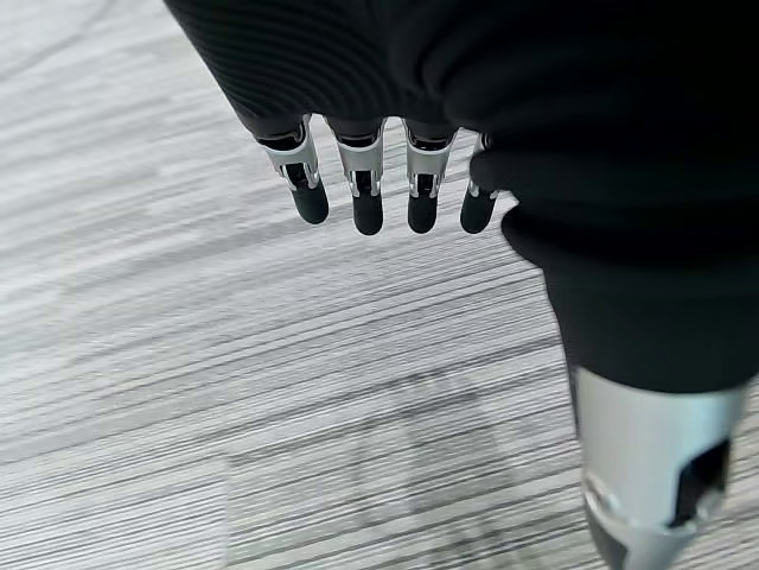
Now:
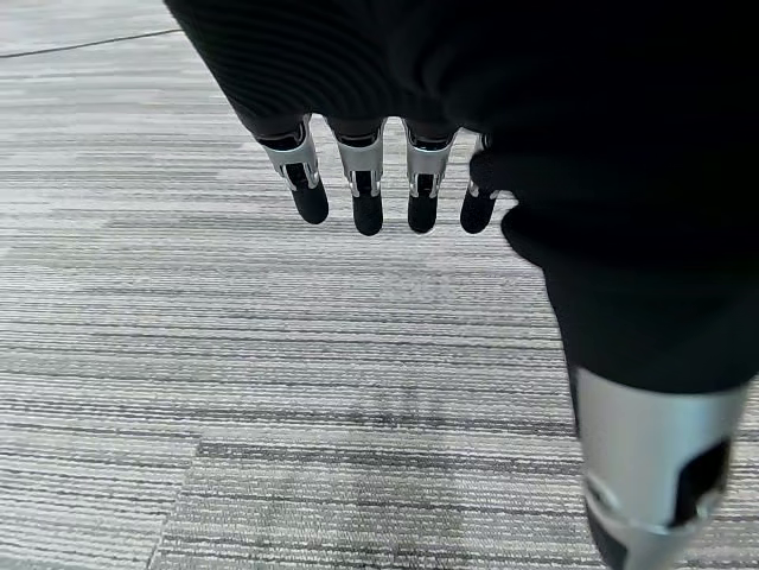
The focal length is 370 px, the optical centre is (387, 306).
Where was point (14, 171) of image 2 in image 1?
out of view
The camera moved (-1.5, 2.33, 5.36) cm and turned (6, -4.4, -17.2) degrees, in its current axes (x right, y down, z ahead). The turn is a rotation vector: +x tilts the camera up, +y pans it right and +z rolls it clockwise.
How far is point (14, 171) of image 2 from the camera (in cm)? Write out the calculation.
Same point in image 1: out of view, so can't triangulate
Depth by eye ≈ 62.9 cm
